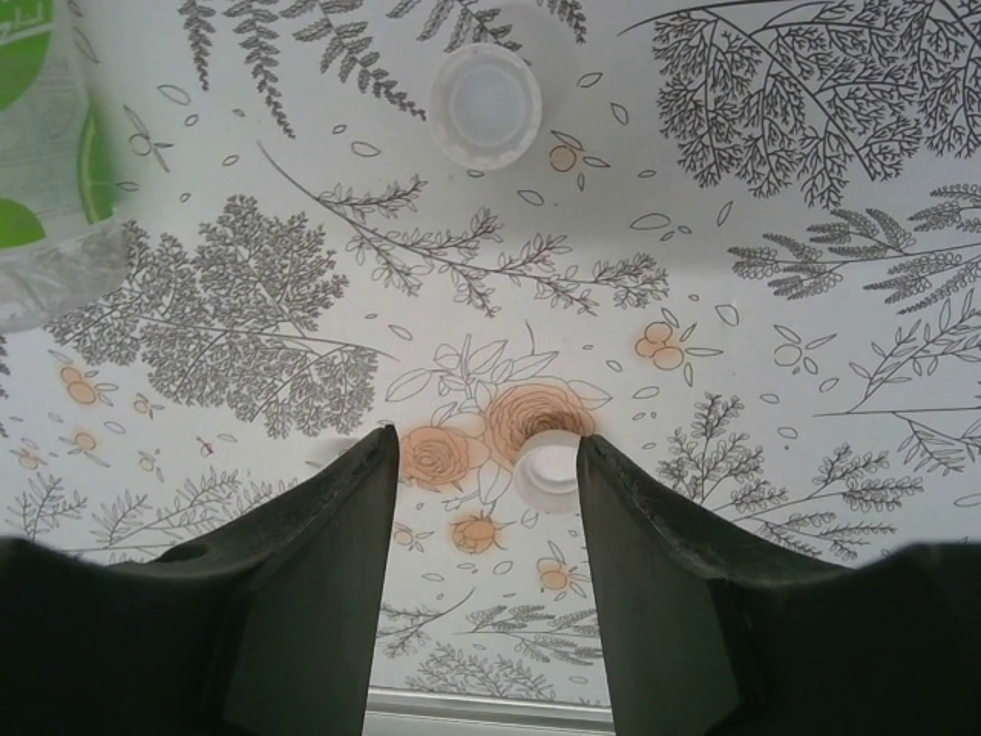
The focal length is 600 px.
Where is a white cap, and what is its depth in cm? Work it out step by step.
Pixel: (485, 103)
Edges: (458, 161), (512, 52)
Size in pixels = sqrt((512 - 458)^2 + (161 - 52)^2) = 122 px
Real size ≈ 3.3 cm
Distance = focal length * real size / size in pixels = 600 * 3.3 / 122 = 16.2 cm
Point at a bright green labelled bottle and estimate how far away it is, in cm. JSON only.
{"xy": [63, 246], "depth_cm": 16.9}
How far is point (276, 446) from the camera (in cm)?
23.4
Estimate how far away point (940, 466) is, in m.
0.202
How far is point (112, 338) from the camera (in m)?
0.221
